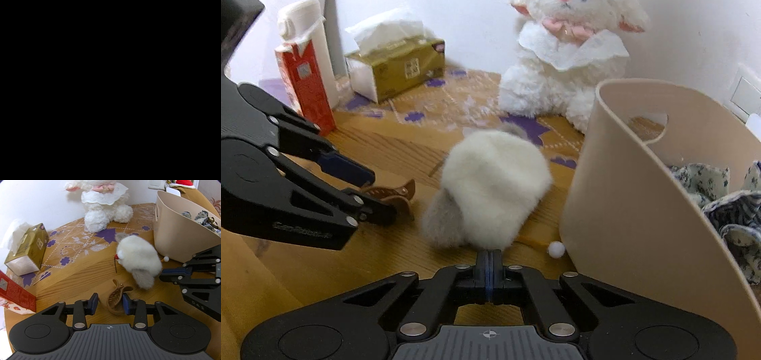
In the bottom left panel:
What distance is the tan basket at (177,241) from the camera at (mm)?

160 mm

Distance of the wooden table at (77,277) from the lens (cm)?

20.4 cm

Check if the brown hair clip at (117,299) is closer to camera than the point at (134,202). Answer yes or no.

yes

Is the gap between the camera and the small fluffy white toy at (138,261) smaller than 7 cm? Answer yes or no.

no

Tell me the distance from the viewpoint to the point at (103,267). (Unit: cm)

21.4 cm

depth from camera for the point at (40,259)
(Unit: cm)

22.7 cm

